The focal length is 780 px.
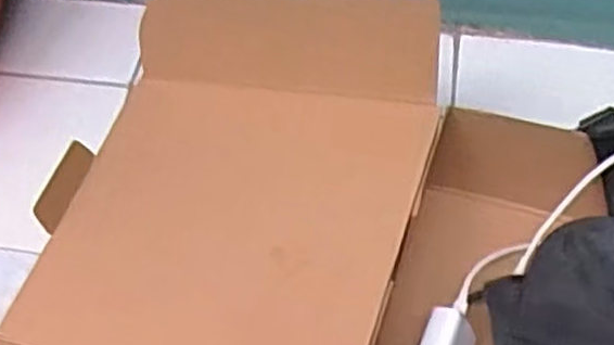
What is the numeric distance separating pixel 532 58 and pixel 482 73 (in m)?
0.053

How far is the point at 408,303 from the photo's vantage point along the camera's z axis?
23.93 inches

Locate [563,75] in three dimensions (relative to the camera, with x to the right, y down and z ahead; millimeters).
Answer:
(236, -87, 746)

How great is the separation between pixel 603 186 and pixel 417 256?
0.490 ft

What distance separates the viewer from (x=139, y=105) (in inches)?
24.71

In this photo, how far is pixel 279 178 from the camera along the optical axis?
0.574 metres

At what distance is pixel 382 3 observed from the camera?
0.569 meters

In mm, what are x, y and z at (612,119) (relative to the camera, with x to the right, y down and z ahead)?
(210, -34, 557)

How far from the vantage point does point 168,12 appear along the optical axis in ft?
2.010

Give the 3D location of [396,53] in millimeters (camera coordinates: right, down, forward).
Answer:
(63, -84, 576)

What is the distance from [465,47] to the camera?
0.778 meters

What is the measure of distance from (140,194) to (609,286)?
12.95 inches

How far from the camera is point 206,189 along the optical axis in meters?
0.579

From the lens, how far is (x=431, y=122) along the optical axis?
1.865 feet

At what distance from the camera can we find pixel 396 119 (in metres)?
0.573
